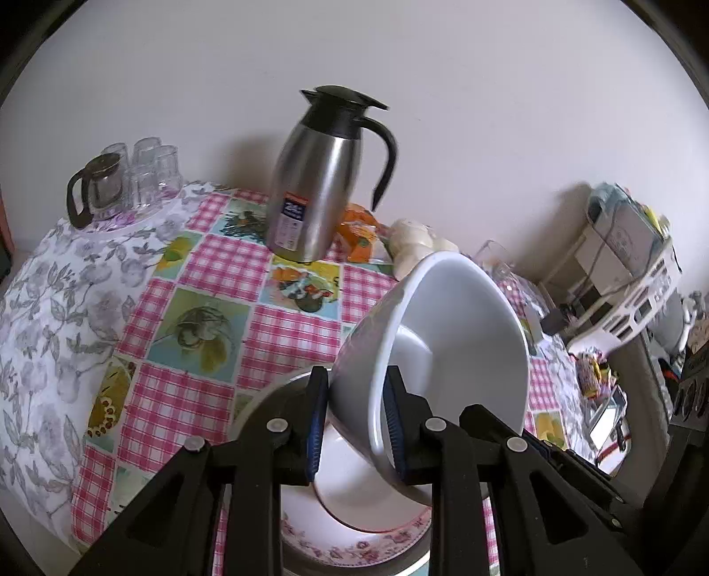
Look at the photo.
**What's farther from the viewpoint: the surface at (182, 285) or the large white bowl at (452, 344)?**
surface at (182, 285)

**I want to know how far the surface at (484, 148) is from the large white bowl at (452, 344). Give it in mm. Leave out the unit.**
534

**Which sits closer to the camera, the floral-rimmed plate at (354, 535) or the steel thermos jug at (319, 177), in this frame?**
floral-rimmed plate

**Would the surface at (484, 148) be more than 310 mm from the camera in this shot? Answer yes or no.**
Yes.

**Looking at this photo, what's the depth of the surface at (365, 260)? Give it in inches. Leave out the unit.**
18.4

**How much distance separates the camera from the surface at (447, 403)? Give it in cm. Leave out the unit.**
15.7

